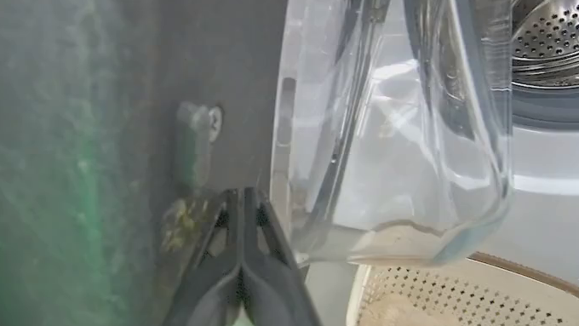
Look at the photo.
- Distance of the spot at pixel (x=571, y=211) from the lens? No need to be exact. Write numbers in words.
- Fifty-three centimetres
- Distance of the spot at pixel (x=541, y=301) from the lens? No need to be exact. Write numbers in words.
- Fifty-five centimetres
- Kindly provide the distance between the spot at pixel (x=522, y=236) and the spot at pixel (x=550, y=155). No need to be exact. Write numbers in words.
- Twelve centimetres
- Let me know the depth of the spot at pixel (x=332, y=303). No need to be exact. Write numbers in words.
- Sixty-two centimetres
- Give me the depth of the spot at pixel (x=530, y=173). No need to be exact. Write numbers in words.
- Fifty-four centimetres
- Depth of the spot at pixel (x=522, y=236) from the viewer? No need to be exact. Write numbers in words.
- Fifty-seven centimetres
